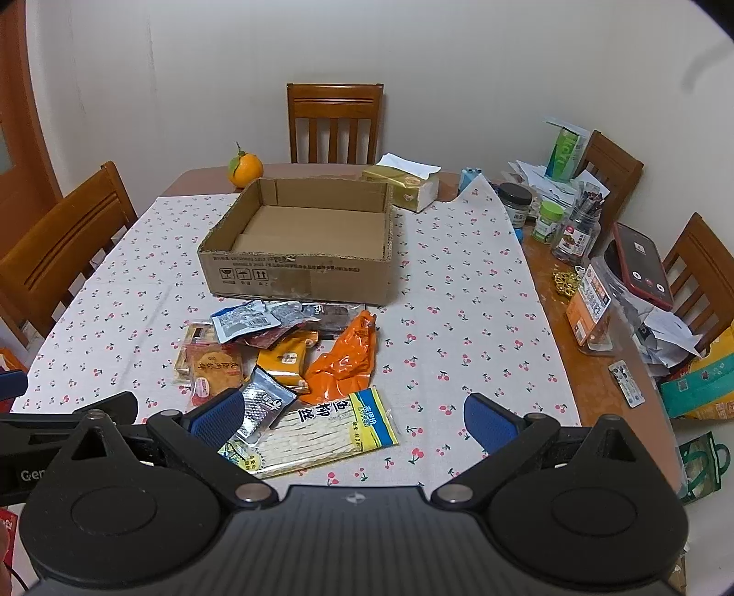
estimated width of the orange bag at (342,362): 6 centimeters
further back: the yellow-green fish-strip packet at (326,433) or the blue-grey pouch at (243,321): the blue-grey pouch
the orange bag at (342,362) longest dimension: 11 centimeters
closer: the empty cardboard box at (298,275) or the orange bag at (342,362): the orange bag
farther object (the tissue box at (404,186) | the phone at (640,266)): the tissue box
